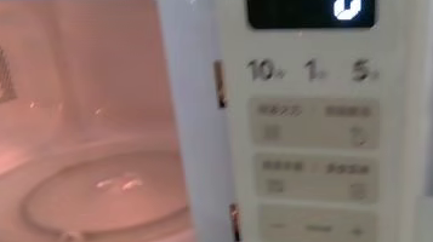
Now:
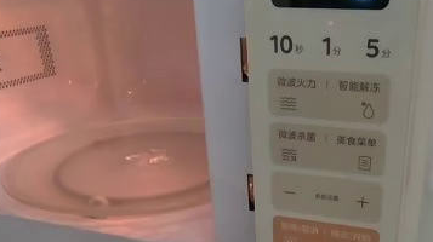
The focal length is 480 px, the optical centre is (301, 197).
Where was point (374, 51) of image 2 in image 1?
[362, 73]
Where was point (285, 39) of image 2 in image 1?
[265, 64]
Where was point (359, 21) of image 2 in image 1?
[345, 42]
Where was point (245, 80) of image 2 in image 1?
[222, 106]
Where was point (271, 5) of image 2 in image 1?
[247, 27]
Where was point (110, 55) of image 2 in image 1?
[74, 74]
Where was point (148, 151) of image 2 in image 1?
[121, 176]
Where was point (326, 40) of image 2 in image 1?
[310, 63]
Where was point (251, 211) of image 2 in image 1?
out of view
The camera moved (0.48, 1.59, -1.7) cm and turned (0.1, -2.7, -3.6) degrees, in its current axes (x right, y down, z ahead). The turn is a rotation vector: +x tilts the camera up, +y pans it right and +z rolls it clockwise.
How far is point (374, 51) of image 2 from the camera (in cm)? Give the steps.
Same point in image 1: (362, 73)
Lens distortion: small
Without the rotation = (362, 73) rotated by (-0.1, 2.7, 3.6) degrees = (393, 78)
Parallax in y = 78 - 51 = 27 px
Pixels from centre = 78 - 197 = -119 px
Depth = (focal length × move down - pixels from centre × move ahead) / parallax = (480 × 1.59 - (-119) × (-1.7)) / 27 = (763.2 - 202.3) / 27 = 560.9 / 27 = 20.8 cm
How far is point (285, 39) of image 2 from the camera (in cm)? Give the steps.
Same point in image 1: (265, 64)
Lens distortion: small
Without the rotation = (265, 64) rotated by (-0.1, 2.7, 3.6) degrees = (296, 64)
Parallax in y = 64 - 39 = 25 px
Pixels from centre = 64 - 197 = -133 px
Depth = (focal length × move down - pixels from centre × move ahead) / parallax = (480 × 1.59 - (-133) × (-1.7)) / 25 = (763.2 - 226.1) / 25 = 537.1 / 25 = 21.5 cm
